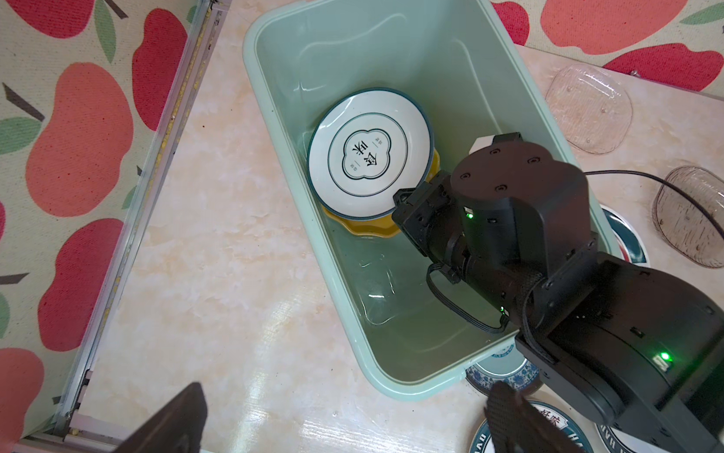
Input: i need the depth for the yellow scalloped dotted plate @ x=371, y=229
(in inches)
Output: 16.7 inches.
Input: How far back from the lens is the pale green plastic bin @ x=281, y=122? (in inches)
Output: 10.5 inches.
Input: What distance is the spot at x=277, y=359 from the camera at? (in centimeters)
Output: 40.6 centimeters.
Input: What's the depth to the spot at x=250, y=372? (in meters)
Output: 0.399 meters.
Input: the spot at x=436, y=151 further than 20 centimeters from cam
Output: Yes.
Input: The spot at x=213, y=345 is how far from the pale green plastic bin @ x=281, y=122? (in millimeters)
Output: 311 millimeters.
